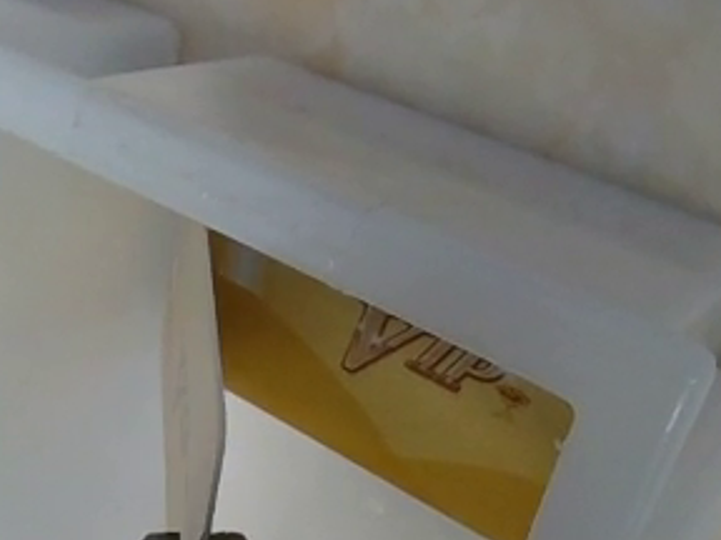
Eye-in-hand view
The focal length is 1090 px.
Distance of point column 326, row 6 from the lens? (in metres) Roughly is fine. Number only. Answer: 0.21
What distance separates point column 309, row 93 from point column 534, row 236? (in metres) Roughly is fine. Number only. Answer: 0.06
Based on this photo, what's the distance between point column 544, row 13 and point column 259, row 456? (in metres) Roughly is fine. Number only. Answer: 0.11
I want the one farther from the camera, point column 644, row 258 or point column 309, row 93. Answer: point column 309, row 93
